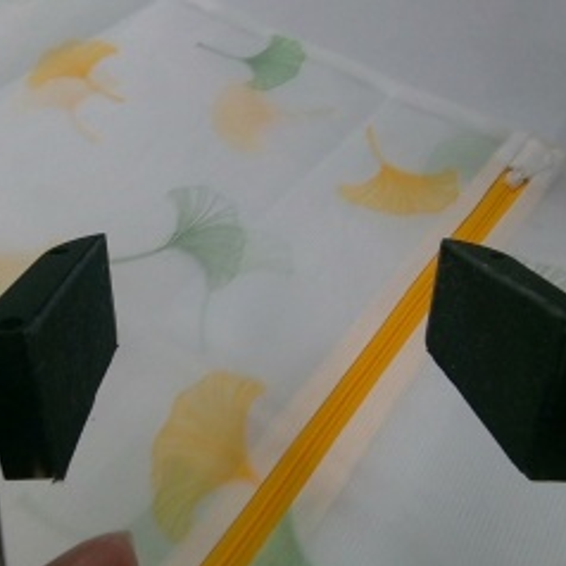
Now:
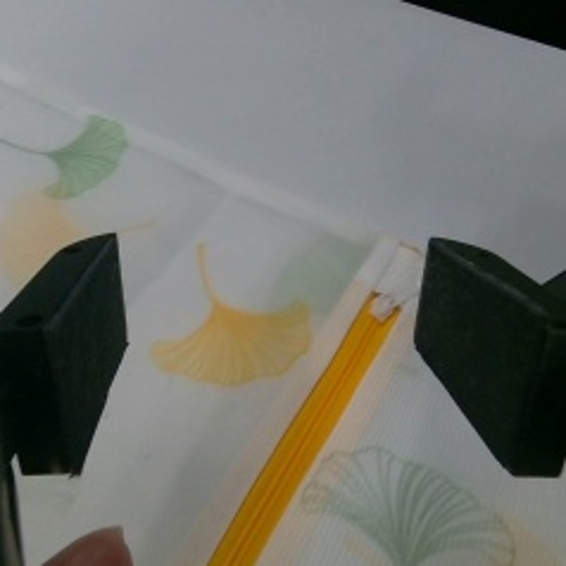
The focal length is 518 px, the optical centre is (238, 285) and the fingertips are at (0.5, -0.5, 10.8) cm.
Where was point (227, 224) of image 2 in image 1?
[388, 115]
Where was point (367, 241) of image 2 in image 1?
[502, 135]
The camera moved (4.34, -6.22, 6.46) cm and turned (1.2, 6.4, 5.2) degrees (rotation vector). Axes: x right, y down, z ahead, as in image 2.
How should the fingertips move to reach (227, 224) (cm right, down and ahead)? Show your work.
Match in image 1: (388, 115)
Lens distortion: small
Corrected for the turn = (388, 115) rotated by (-1.2, -6.4, -5.2) degrees = (311, 121)
Shift in y = 121 − 224 = -103 px
Pixels from centre = 121 − 285 = -164 px
Depth = (focal length × move down − pixels from centre × move ahead) ÷ shift = (518 × (-6.22) − (-164) × 6.46) ÷ (-103) = (-3221.96 − (-1059.44)) ÷ (-103) = -2162.52 ÷ (-103) = 21.0 cm
Right of the camera = (x − centre x) × depth ÷ focal length = (227 − 238) × 21.0 ÷ 518 = -0.4 cm
Down from the camera = (y − centre y) × depth ÷ focal length = (224 − 285) × 21.0 ÷ 518 = -2.5 cm
Offset = (right, down, depth) − fingertips = (-0.4, -2.5, 21.0) − (0.5, -0.5, 10.8) = (-0.9, -2.0, 10.2) cm
Between the fingers? no
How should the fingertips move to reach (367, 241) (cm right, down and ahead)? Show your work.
Match in image 1: (502, 135)
Lens distortion: small
Corrected for the turn = (502, 135) rotated by (-1.2, -6.4, -5.2) degrees = (418, 134)
Shift in y = 134 − 241 = -107 px
Pixels from centre = 134 − 285 = -151 px
Depth = (focal length × move down − pixels from centre × move ahead) ÷ shift = (518 × (-6.22) − (-151) × 6.46) ÷ (-107) = (-3221.96 − (-975.46)) ÷ (-107) = -2246.5 ÷ (-107) = 21.0 cm
Right of the camera = (x − centre x) × depth ÷ focal length = (367 − 238) × 21.0 ÷ 518 = 5.2 cm
Down from the camera = (y − centre y) × depth ÷ focal length = (241 − 285) × 21.0 ÷ 518 = -1.8 cm
Offset = (right, down, depth) − fingertips = (5.2, -1.8, 21.0) − (0.5, -0.5, 10.8) = (4.7, -1.3, 10.2) cm
Between the fingers? no
